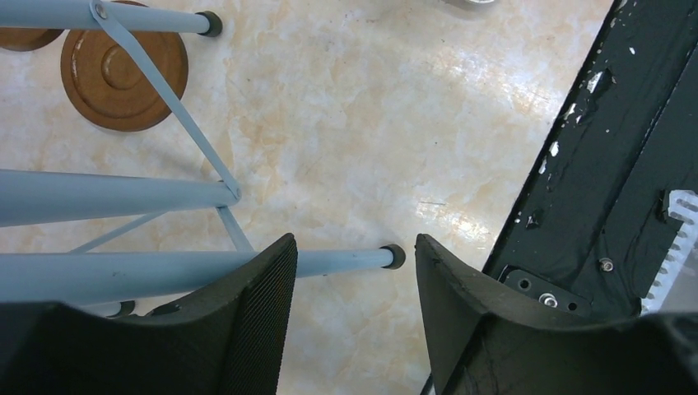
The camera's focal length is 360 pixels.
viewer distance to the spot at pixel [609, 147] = 27.8 cm
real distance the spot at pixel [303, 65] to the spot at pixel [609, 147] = 25.5 cm
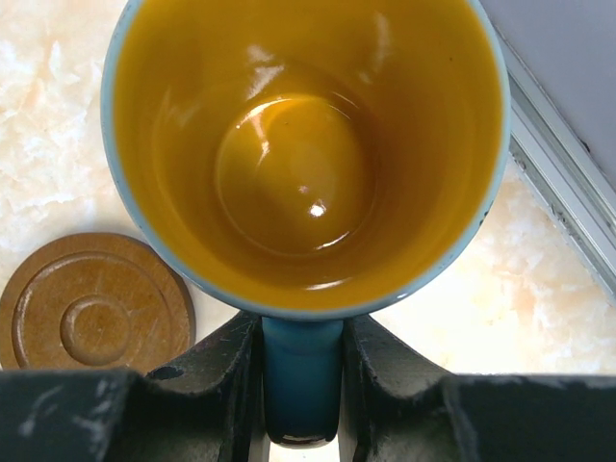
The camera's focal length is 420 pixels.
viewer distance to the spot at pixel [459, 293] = 23.6 cm
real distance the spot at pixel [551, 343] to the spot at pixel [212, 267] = 21.8 cm
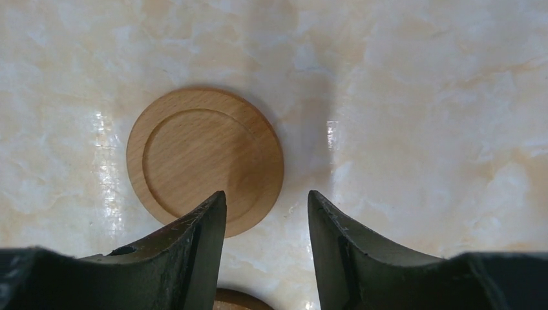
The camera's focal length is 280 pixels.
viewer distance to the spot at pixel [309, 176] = 16.4 cm
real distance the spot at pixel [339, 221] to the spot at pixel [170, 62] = 11.9 cm
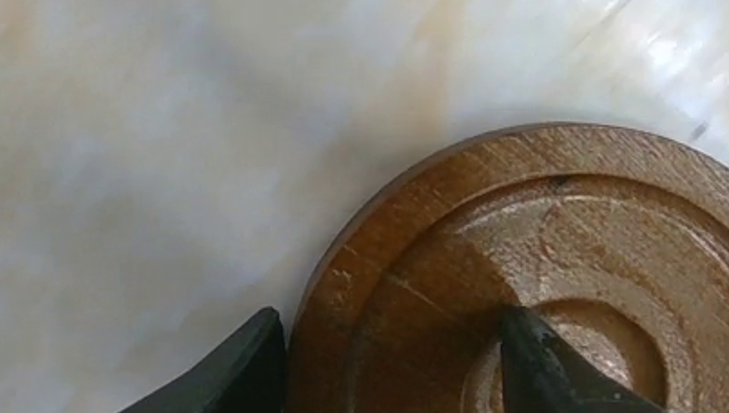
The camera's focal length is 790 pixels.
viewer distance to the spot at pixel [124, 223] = 15.0 cm
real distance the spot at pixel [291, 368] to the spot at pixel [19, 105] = 7.0 cm
